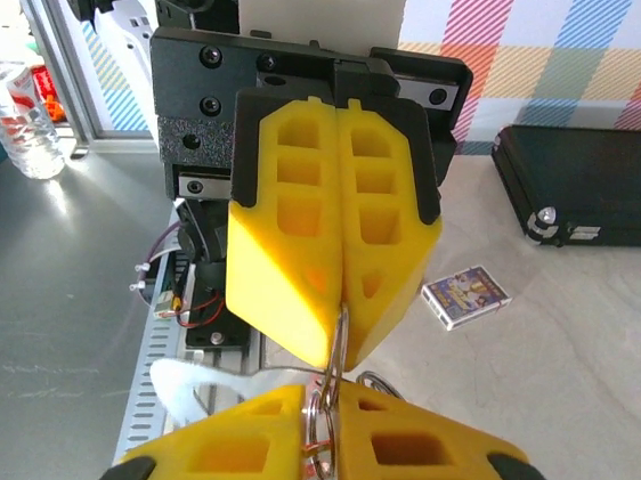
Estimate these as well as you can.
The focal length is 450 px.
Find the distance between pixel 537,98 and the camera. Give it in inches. 29.6 inches.
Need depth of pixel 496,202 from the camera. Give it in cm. 67.9 centimetres.
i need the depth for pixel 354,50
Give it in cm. 15.1 centimetres.
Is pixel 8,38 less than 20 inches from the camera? No.
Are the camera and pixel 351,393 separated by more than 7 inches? No.
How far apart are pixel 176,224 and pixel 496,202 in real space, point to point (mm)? 467 millimetres.
